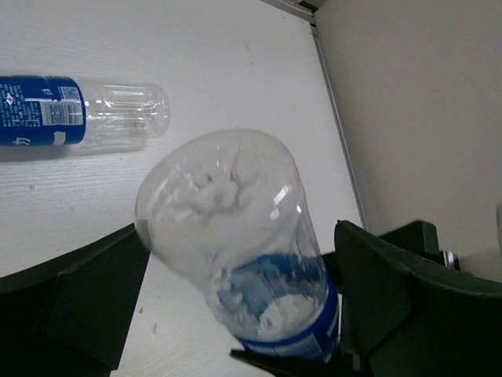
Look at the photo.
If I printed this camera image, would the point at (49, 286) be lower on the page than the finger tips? yes
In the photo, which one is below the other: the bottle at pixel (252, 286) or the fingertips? the bottle at pixel (252, 286)
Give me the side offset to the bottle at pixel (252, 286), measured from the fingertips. 0.2 in right
